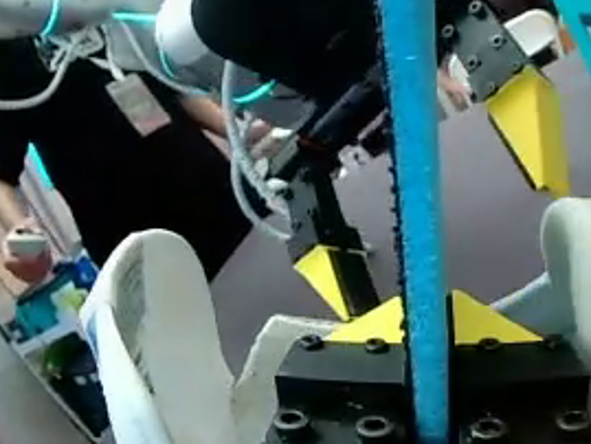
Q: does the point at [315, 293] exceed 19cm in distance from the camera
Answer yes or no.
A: yes
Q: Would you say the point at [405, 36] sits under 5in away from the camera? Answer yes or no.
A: yes
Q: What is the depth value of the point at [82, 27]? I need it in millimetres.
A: Depth: 582mm.
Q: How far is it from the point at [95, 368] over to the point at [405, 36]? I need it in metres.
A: About 2.243m apart.
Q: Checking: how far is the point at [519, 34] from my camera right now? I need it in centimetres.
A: That's 134.8cm.
